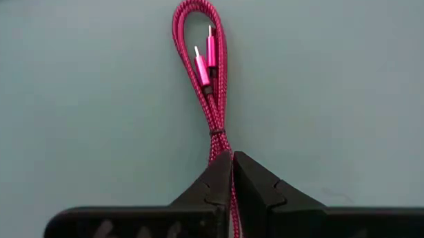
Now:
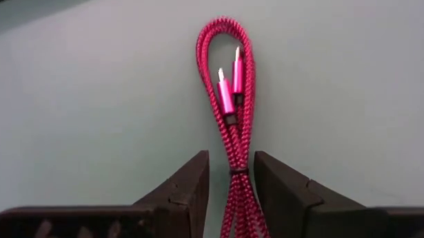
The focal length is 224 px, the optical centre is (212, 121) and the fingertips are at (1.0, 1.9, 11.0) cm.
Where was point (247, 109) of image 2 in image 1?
[221, 80]
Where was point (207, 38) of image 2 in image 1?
[182, 15]
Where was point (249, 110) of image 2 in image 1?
[223, 81]
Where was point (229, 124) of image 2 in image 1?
[206, 93]
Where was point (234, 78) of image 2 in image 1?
[208, 53]
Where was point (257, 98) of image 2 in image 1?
[227, 75]
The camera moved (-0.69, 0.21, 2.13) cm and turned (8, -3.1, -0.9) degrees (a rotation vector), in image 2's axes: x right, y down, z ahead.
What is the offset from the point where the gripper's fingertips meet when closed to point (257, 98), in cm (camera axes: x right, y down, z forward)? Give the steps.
Match in image 1: (227, 75)
Lens distortion: small
With the camera's turn undone = (227, 75) rotated by (-8, 3.1, 0.9) degrees = (239, 107)
Disparity in x = 239 - 257 = -18 px
Pixels from centre = 239 - 212 = 27 px
Depth = (focal length * move right - pixels from centre * move ahead) / disparity = (224 * (-0.69) - 27 * 2.13) / (-18) = (-154.56 - 57.51) / (-18) = -212.07 / (-18) = 11.8 cm
Right of the camera = (x - centre x) * depth / focal length = (257 - 212) * 11.8 / 224 = 2.4 cm
Down from the camera = (y - centre y) * depth / focal length = (98 - 121) * 11.8 / 224 = -1.2 cm
From the fingertips = (right, down, depth) - fingertips = (2.4, -1.2, 11.8) - (1.0, 1.9, 11.0) = (1.4, -3.1, 0.8) cm
Between the fingers? no
